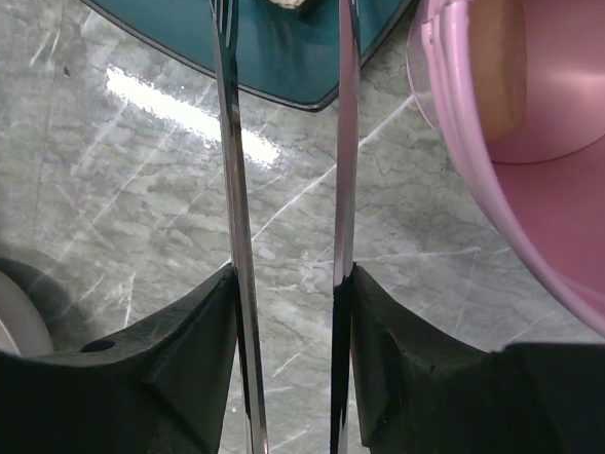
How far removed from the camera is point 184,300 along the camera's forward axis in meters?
0.11

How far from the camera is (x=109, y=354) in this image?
70mm

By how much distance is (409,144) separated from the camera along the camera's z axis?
0.20 m

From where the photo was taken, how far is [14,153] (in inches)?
9.92

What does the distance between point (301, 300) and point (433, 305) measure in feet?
0.26

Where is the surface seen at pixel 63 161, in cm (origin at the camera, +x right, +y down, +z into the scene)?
(-14.7, -4.0, 24.7)

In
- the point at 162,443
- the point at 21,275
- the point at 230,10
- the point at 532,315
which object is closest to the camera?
the point at 162,443

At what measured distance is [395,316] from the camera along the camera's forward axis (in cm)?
9.4

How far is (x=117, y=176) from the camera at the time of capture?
24.3 centimetres

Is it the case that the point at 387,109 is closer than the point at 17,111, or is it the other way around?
the point at 387,109

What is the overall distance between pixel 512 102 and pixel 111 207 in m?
0.23

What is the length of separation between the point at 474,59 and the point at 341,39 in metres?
0.07

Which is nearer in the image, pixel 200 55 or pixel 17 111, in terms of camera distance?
pixel 200 55

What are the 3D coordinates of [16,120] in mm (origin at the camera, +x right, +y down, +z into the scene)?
(-172, -64, 243)

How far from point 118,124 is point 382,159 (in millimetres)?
150

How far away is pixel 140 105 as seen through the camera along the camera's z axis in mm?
223

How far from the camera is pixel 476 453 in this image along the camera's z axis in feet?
0.14

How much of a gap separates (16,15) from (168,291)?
0.18 m

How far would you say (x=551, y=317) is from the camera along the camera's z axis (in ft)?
0.72

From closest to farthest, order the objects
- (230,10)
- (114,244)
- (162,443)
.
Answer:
(162,443)
(230,10)
(114,244)

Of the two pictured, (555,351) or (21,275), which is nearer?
(555,351)

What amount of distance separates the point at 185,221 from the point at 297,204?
0.233 ft

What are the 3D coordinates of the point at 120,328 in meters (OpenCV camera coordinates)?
(-0.130, 0.072, 0.290)
